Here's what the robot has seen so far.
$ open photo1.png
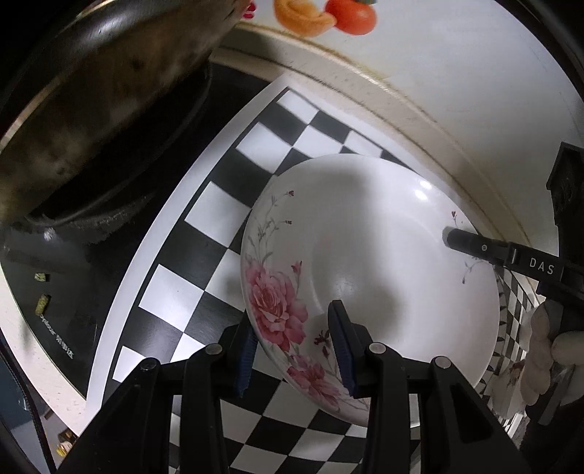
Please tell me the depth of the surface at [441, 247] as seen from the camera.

The depth is 19.5 centimeters.

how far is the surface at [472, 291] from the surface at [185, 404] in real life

That's roughly 24.0 centimeters.

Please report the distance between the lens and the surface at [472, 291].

About 16.9 centimeters from the camera.

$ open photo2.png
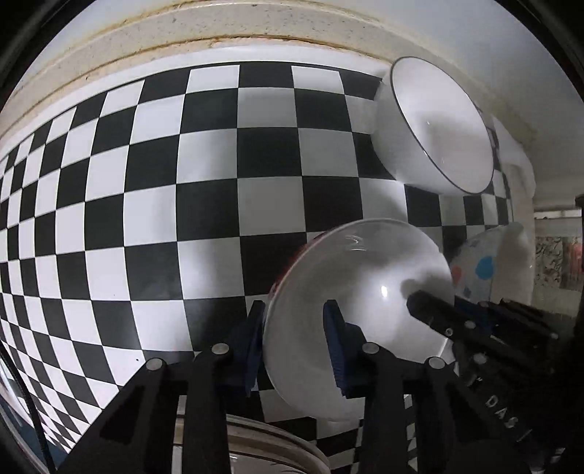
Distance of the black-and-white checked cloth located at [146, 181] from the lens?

Estimated at 13.4 centimeters.

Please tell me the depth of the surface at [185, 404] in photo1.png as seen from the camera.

I'd estimate 4.9 centimeters.

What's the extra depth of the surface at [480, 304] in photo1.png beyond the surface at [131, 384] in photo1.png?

The surface at [480, 304] in photo1.png is farther by 10.7 centimeters.

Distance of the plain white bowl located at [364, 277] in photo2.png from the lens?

15.1 centimeters, roughly.

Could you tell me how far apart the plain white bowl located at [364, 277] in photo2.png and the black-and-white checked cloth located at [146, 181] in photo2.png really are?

Best guess: 17.3 centimeters.

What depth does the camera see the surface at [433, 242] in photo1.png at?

It's about 19.7 centimeters away.

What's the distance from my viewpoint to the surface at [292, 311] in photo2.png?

13.8 centimeters or so.

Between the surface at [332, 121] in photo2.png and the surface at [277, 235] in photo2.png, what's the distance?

Best guess: 10.3 centimeters.

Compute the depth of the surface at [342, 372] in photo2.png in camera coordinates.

Looks like 6.9 centimeters.

